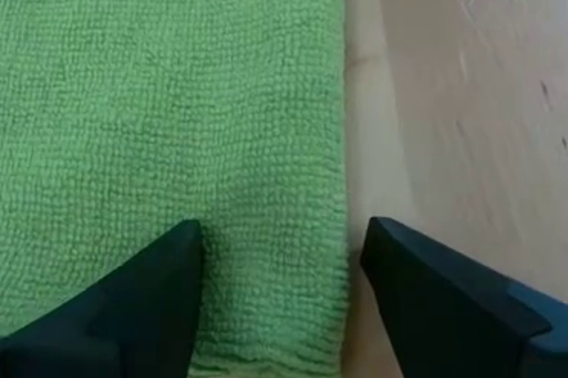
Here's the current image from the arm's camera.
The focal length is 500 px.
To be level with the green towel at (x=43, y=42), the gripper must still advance 0.034 meters.
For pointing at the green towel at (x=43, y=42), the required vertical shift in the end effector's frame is up.
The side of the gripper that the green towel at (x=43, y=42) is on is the left.
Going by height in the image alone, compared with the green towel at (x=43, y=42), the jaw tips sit lower.
